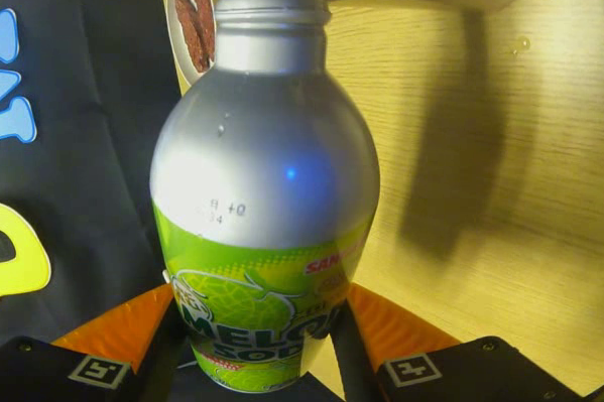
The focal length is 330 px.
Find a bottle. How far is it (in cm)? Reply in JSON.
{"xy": [265, 170], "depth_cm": 7.2}
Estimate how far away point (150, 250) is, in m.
0.708
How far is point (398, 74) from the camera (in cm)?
21.3
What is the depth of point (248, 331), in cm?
9.5
